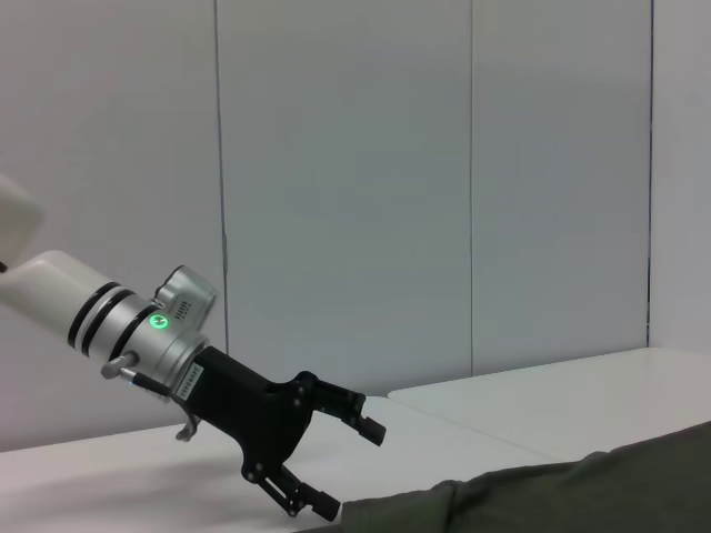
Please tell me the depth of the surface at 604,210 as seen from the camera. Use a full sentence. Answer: The surface at 604,210 has a depth from the camera of 120cm.
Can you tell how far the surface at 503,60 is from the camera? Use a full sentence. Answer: The z-distance from the camera to the surface at 503,60 is 106cm.
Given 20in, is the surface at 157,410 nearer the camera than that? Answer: No.
